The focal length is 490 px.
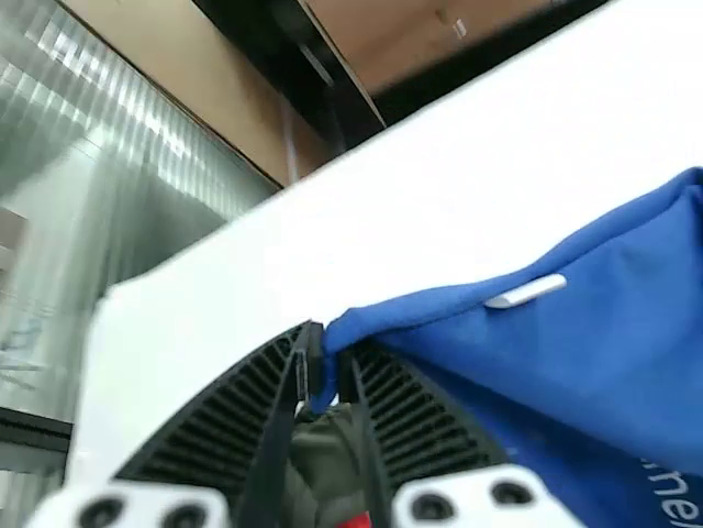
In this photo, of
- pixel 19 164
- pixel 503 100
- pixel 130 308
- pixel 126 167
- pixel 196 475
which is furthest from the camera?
pixel 126 167

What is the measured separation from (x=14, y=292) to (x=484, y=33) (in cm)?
147.8

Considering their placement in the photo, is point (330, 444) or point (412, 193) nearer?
point (330, 444)

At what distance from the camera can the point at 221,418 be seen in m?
0.093

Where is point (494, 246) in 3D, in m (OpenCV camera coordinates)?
(0.121, -0.014, 0.418)

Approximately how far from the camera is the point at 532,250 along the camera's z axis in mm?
398

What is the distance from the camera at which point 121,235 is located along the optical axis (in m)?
1.006

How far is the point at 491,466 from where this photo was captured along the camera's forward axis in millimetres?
81

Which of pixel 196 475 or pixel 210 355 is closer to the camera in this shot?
pixel 196 475

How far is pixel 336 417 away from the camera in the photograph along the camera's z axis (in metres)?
0.387

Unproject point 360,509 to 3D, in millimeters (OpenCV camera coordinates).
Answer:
(6, 171, 346)

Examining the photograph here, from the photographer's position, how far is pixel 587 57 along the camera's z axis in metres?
0.472

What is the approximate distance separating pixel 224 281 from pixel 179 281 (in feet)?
0.276

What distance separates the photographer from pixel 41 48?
1006mm

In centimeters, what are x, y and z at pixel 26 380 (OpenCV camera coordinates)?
(-46.5, 16.7, 71.3)

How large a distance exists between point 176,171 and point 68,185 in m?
0.360

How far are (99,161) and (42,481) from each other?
26.71 inches

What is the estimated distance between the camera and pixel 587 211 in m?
0.391

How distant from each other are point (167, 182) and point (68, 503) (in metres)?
1.249

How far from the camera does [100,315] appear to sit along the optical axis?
67.9cm

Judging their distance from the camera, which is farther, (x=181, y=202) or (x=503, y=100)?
(x=181, y=202)

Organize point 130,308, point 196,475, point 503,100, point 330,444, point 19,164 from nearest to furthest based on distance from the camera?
1. point 196,475
2. point 330,444
3. point 503,100
4. point 130,308
5. point 19,164

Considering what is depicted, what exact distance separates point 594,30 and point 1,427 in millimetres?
749
